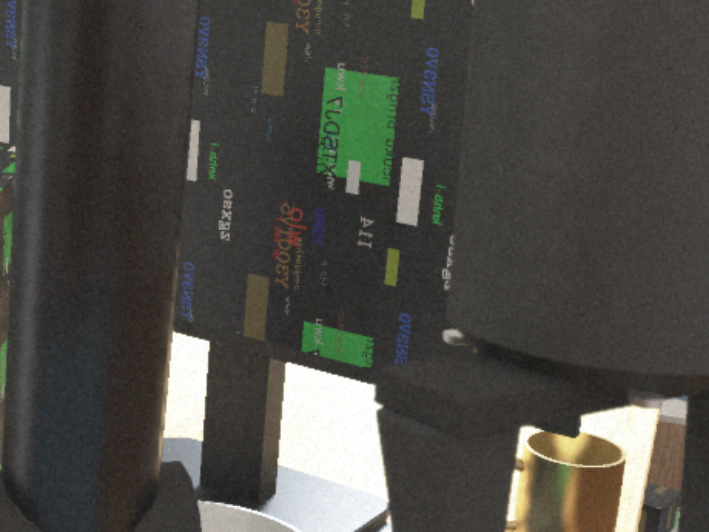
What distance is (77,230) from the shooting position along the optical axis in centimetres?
62.0

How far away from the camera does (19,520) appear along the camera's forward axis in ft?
2.21

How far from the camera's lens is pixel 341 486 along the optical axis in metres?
1.15

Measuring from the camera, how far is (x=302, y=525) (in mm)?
1073

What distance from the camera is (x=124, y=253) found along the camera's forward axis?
0.63 meters

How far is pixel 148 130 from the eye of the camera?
0.61 metres

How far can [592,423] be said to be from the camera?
1.39m

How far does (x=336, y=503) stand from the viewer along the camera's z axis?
1118 millimetres

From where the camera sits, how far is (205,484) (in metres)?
1.12

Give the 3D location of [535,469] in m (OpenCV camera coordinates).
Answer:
(0.132, 0.148, 1.057)
